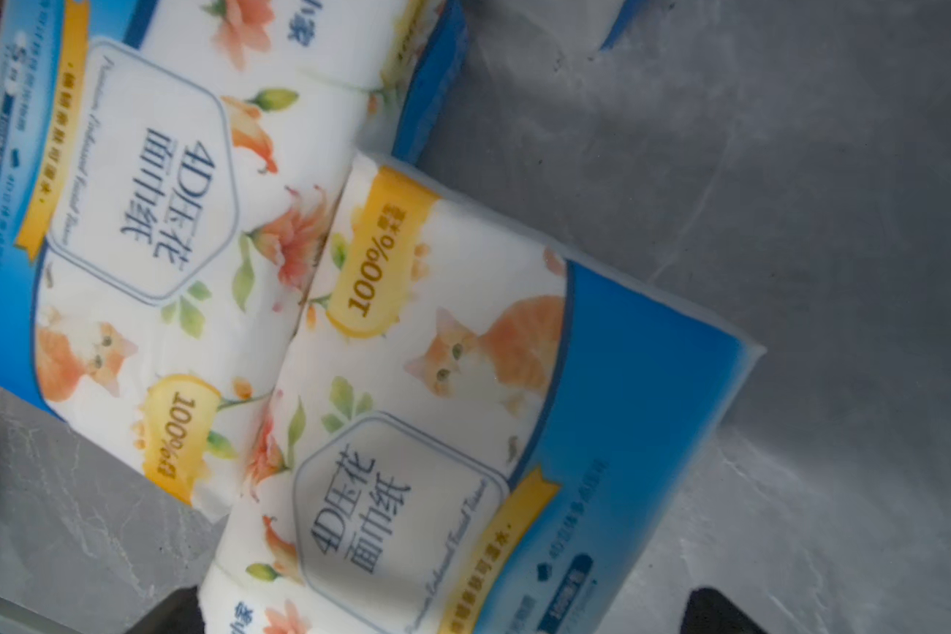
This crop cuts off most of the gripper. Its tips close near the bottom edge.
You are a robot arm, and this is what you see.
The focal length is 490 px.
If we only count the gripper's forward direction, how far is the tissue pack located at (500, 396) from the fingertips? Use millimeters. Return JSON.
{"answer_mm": 20}
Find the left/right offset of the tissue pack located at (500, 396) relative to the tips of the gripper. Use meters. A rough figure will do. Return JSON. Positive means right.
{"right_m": 0.01}
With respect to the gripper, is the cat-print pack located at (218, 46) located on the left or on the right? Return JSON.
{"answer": "left"}
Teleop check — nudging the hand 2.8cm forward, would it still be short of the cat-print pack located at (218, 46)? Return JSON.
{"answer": true}
